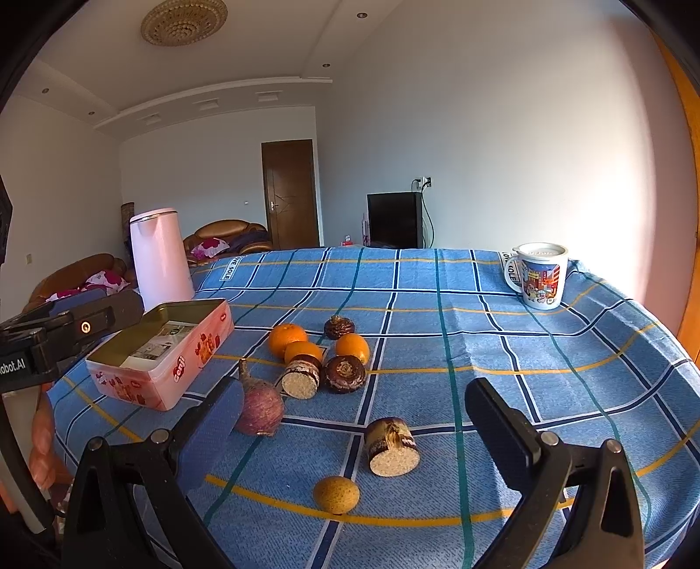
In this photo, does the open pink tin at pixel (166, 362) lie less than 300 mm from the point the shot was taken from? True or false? True
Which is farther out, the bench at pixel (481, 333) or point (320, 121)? Point (320, 121).
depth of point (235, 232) Close to 359.5 cm.
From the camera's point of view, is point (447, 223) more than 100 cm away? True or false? True
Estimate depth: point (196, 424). 7.0 cm.
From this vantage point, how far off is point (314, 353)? The depth is 26.3 cm.
